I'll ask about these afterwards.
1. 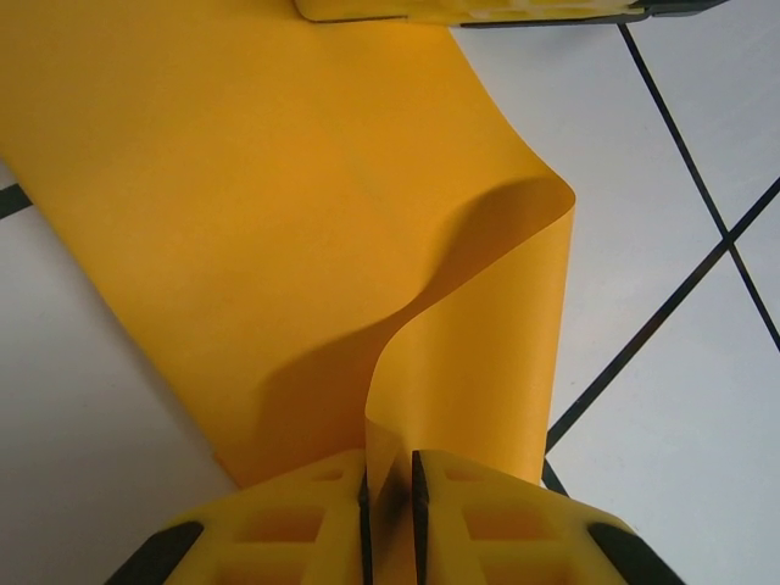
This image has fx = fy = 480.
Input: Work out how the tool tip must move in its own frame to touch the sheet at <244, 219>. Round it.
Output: Left: 3 centimetres, up: 5 centimetres, forward: 2 centimetres.
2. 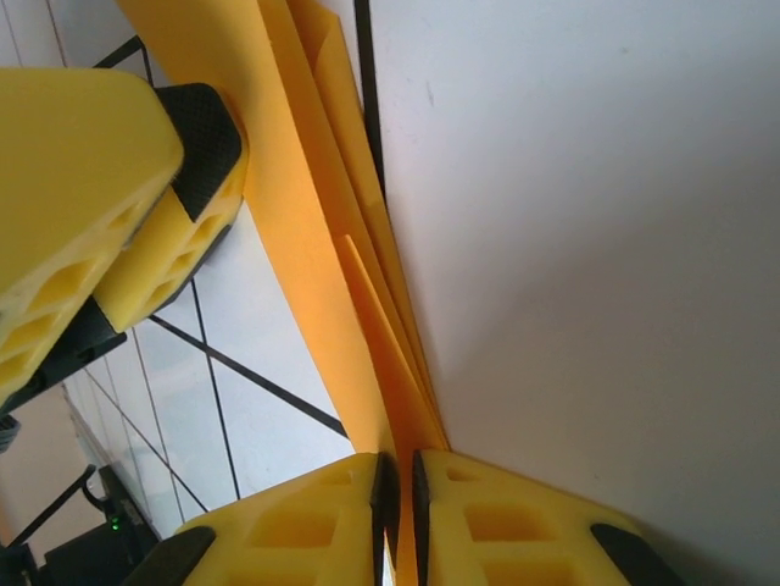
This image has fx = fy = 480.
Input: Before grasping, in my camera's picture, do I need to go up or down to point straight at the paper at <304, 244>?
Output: Up.
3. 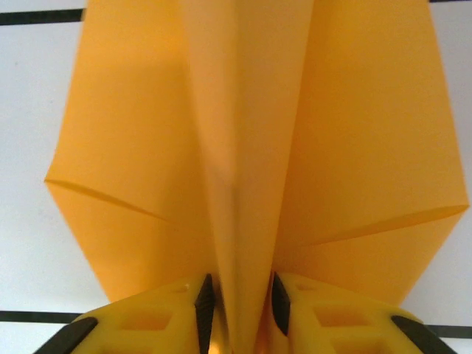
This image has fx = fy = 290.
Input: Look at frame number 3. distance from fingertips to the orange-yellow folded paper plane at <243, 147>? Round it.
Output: 4 centimetres.
